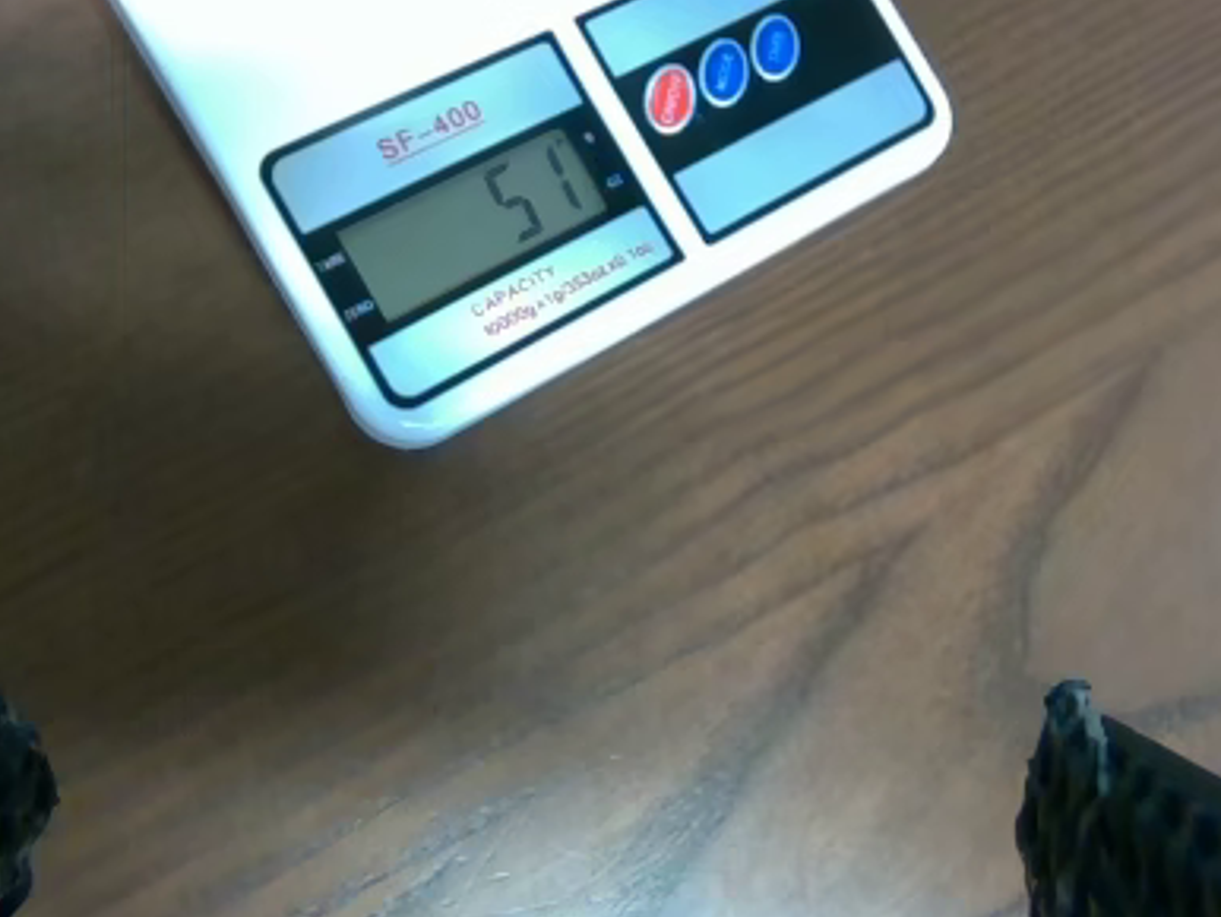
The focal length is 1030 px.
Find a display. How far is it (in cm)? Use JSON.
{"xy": [523, 197], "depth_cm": 20.4}
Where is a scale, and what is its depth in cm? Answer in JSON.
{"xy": [545, 74], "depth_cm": 21.0}
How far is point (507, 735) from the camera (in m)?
0.192
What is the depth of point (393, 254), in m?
0.196
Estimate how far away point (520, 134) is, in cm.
20.6
